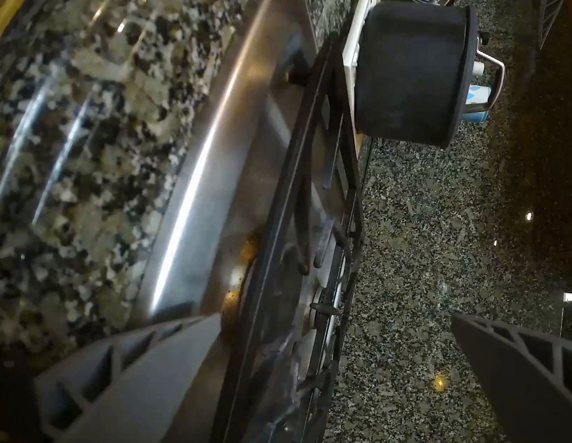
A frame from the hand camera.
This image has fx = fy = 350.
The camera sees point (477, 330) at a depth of 0.089 m.
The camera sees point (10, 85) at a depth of 0.080 m.
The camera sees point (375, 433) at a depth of 0.569 m.
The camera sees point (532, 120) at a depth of 0.655 m.
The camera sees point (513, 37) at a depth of 0.722 m.
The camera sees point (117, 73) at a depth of 0.098 m.
